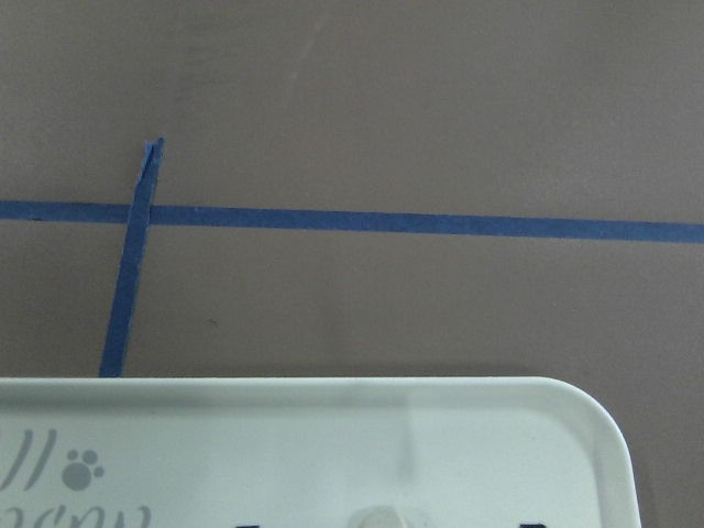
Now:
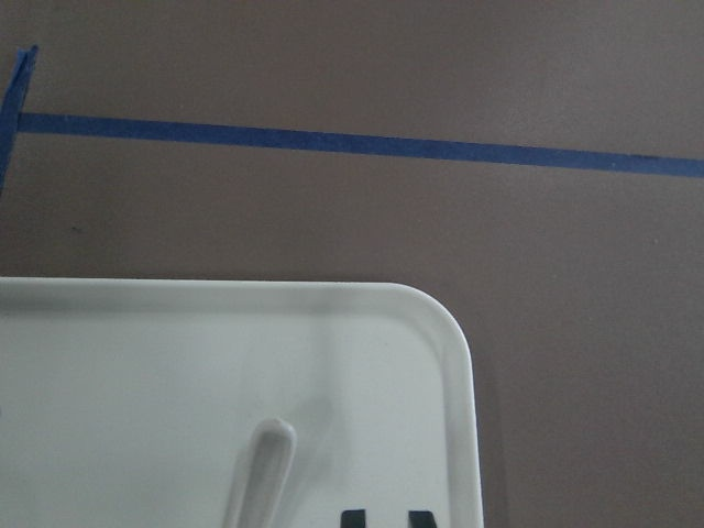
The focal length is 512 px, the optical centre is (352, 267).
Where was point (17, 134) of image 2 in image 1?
[149, 227]
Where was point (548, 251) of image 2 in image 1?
[691, 333]
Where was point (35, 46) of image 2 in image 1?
[161, 138]
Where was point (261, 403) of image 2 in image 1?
[410, 504]
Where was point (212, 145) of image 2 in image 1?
[339, 232]
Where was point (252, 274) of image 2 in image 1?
[389, 365]
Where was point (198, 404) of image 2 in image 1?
[346, 506]
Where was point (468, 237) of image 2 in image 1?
[606, 320]
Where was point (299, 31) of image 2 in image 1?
[415, 112]
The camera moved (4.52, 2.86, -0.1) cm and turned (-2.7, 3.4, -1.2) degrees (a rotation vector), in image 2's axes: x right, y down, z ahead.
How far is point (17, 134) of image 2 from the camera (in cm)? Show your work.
In image 1: (149, 227)
Lens distortion: small
Without the rotation = (149, 227) rotated by (2.7, -3.4, 1.2) degrees = (113, 197)
Shift in x = 113 − 17 = 96 px
Pixels from centre = 113 − 352 = -239 px
Depth = (focal length × move right − pixels from centre × move ahead) / shift = (512 × 4.52 − (-239) × (-0.1)) / 96 = (2314.24 − 23.9) / 96 = 2290.34 / 96 = 23.9 cm
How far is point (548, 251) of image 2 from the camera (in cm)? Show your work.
In image 1: (691, 333)
Lens distortion: small
Without the rotation = (691, 333) rotated by (2.7, -3.4, 1.2) degrees = (646, 313)
Shift in x = 646 − 548 = 98 px
Pixels from centre = 646 − 352 = 294 px
Depth = (focal length × move right − pixels from centre × move ahead) / shift = (512 × 4.52 − 294 × (-0.1)) / 98 = (2314.24 − (-29.4)) / 98 = 2343.64 / 98 = 23.9 cm
